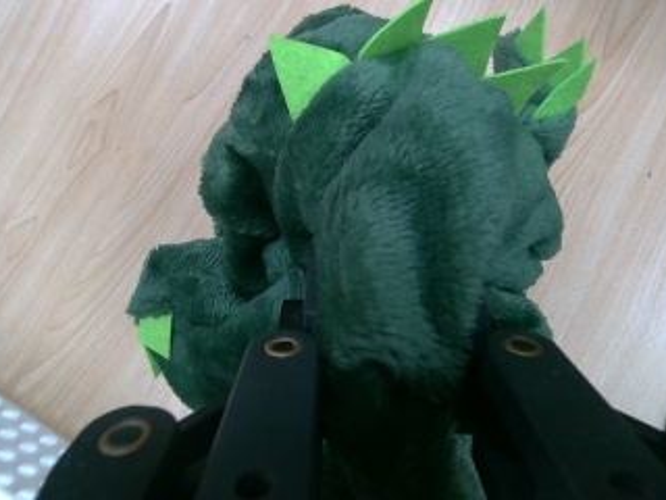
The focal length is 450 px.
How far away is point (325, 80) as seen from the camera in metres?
0.081

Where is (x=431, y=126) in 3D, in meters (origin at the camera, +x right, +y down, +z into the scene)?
(0.015, -0.019, 0.070)

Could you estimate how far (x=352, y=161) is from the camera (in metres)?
0.075

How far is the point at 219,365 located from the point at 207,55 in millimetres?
257

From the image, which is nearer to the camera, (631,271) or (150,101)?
(631,271)

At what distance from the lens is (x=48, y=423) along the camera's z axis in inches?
10.53

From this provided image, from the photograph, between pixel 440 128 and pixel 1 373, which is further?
pixel 1 373

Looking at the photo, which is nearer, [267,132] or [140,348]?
[267,132]

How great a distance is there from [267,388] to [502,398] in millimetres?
33

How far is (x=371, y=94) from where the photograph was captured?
77mm

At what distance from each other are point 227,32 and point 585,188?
24.7cm

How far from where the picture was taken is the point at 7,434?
0.239 m

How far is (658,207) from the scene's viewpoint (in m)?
0.260

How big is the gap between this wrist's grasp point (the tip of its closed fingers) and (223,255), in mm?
40

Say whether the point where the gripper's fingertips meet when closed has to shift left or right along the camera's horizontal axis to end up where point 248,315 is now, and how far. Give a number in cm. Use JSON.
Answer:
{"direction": "left", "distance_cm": 2.8}

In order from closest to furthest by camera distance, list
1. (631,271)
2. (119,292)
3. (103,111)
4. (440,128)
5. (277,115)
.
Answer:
(440,128) → (277,115) → (631,271) → (119,292) → (103,111)

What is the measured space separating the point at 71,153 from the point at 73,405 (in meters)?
0.160

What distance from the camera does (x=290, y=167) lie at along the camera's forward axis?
84mm

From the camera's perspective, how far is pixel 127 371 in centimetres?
26.9

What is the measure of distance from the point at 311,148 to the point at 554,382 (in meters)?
0.053

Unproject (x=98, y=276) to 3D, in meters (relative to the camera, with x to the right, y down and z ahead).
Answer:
(-0.146, 0.016, 0.279)

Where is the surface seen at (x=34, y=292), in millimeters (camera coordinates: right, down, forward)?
(-189, 27, 281)

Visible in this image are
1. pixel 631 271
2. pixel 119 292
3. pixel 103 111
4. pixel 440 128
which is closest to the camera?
pixel 440 128

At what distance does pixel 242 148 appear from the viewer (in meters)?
0.099

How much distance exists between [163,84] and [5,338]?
190 mm

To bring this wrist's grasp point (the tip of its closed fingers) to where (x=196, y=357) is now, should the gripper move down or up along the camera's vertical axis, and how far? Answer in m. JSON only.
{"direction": "down", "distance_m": 0.019}

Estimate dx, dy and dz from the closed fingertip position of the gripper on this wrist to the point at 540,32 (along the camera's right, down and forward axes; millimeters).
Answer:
(48, -67, 11)
